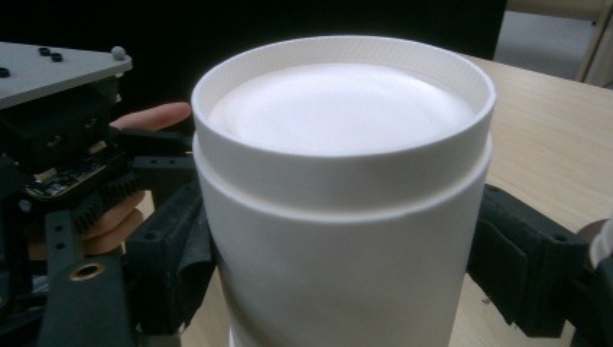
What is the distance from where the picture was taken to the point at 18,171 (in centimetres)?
15.4

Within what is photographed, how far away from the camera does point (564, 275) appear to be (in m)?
0.065

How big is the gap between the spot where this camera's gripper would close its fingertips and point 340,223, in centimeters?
6.0

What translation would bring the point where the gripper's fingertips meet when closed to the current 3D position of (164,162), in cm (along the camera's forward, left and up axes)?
(7.9, 9.5, 1.5)

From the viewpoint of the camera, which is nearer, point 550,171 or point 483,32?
point 550,171

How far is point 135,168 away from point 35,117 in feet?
0.172

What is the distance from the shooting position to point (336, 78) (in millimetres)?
83

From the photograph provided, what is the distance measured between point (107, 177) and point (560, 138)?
42.0 centimetres

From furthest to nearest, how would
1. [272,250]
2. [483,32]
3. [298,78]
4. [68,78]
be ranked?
[483,32] → [68,78] → [298,78] → [272,250]

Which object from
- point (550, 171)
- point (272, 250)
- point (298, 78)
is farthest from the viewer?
point (550, 171)

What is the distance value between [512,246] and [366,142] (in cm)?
4.3

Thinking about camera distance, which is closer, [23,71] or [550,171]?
[23,71]

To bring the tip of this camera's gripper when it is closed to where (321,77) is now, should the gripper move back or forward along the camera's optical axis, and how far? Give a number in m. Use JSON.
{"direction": "back", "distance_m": 0.028}

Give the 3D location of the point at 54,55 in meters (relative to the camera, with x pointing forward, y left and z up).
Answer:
(0.158, 0.127, 0.060)

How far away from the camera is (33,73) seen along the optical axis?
0.486 ft

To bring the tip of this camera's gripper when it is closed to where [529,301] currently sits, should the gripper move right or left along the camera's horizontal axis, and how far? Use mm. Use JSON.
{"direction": "right", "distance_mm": 41}

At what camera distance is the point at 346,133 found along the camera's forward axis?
6.4 cm

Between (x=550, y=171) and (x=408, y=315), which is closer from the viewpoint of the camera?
(x=408, y=315)

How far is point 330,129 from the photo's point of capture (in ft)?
0.214

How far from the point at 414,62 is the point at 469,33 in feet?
3.965

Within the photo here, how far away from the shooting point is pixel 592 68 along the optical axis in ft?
3.109

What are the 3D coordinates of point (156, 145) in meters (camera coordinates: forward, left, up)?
(0.199, 0.094, 0.019)

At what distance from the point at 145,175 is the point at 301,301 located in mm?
157

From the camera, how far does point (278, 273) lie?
0.201 feet

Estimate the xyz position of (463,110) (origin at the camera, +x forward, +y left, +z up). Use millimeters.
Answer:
(68, -35, 14)

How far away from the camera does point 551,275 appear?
6.6 centimetres

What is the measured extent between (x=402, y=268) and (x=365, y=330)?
0.019 m
